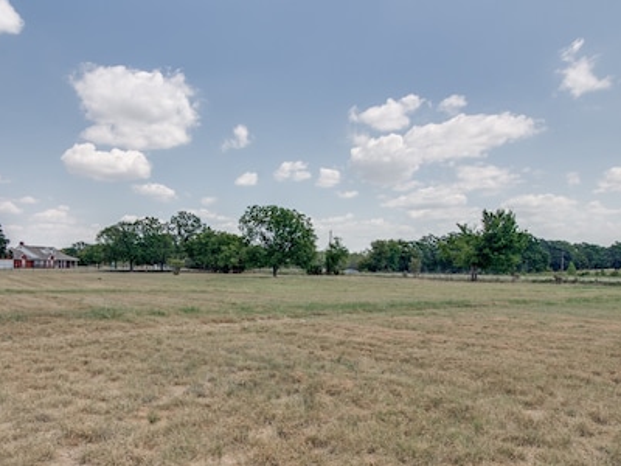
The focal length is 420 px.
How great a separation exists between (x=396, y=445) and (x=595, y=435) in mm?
2680

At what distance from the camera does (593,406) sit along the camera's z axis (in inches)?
269

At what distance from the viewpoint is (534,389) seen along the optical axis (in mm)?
7659

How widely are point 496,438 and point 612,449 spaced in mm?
1198

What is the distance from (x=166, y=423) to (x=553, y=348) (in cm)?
1024

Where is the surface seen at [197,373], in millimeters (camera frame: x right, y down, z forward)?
(-2267, 2827, 7977)

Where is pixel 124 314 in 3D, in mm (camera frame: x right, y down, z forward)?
(-7498, 3326, 15875)

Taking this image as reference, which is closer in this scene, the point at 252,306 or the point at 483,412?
the point at 483,412

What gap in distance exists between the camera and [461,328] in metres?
14.9

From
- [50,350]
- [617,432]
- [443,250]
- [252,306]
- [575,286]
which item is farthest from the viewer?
[443,250]

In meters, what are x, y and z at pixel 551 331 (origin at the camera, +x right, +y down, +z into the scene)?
(7.72, 3.30, 14.58)

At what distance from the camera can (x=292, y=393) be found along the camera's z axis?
693cm

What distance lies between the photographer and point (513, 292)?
34374 millimetres

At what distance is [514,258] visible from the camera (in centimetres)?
6030

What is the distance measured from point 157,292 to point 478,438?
86.4 ft

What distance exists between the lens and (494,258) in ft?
199

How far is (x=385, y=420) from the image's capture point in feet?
19.0

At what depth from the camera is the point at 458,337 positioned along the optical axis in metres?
13.0

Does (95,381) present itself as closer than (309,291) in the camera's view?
Yes

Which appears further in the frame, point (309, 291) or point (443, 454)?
point (309, 291)

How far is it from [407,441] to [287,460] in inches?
59.2

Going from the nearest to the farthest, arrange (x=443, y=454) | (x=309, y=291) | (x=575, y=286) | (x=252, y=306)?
(x=443, y=454)
(x=252, y=306)
(x=309, y=291)
(x=575, y=286)

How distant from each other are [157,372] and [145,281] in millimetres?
39353
